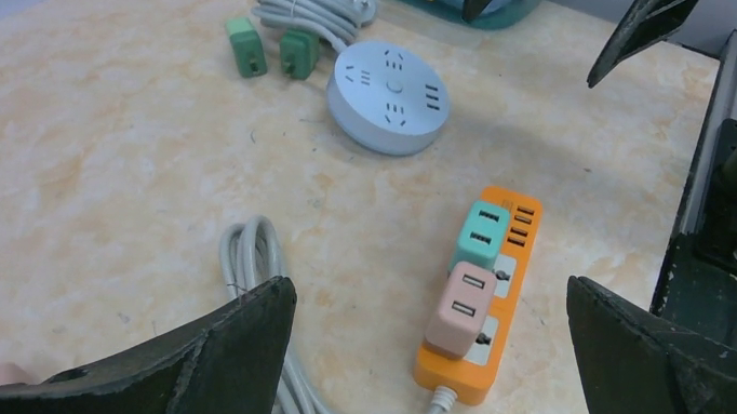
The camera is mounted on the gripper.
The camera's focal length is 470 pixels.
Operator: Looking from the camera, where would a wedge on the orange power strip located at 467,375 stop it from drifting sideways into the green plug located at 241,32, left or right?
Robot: Left.
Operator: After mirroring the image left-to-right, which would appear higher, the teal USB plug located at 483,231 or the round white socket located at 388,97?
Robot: The round white socket.
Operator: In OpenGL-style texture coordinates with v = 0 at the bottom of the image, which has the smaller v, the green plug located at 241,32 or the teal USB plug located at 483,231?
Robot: The teal USB plug.
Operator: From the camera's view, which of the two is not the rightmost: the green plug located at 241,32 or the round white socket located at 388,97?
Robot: The green plug.
